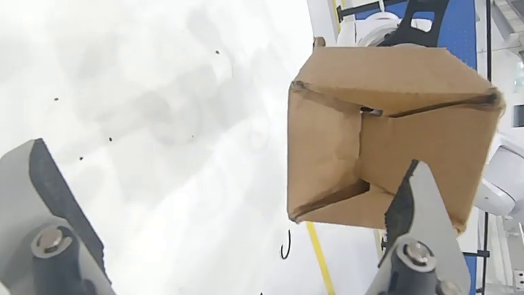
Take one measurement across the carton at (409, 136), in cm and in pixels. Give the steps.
Real size ≈ 8.7 cm
Edges: (287, 131), (492, 141)
Size in the image = √((492 − 287)² + (141 − 131)²) = 205 px
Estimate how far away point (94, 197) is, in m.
0.25
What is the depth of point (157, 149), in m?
0.31
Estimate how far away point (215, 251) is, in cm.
38.3
